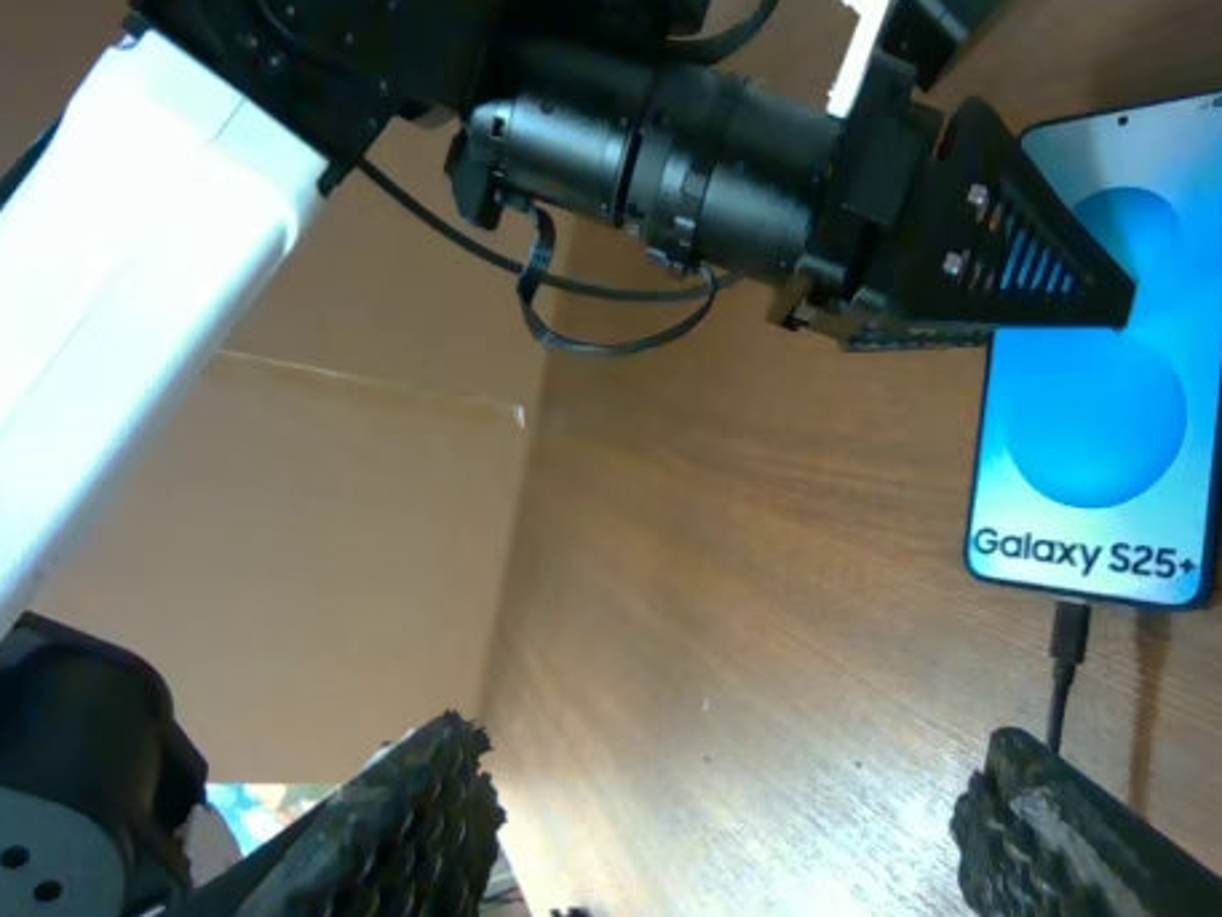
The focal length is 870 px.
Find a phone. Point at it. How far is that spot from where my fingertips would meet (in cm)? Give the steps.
Where the fingertips would meet: at (733, 764), depth ≈ 9.5 cm
Phone: at (1108, 399), depth ≈ 27.6 cm
Ahead = object depth - fingertip depth = 27.6 - 9.5 = 18.1 cm
Right of the fingertips ≈ 11.9 cm
Down from the fingertips ≈ -5.0 cm
Straight-line distance = sqrt(ahead^2 + right^2 + down^2) = sqrt(18.1^2 + 11.9^2 + (-5.0)^2) = 22.2 cm
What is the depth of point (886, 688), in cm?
36.5
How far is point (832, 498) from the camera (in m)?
0.422
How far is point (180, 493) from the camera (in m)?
0.791
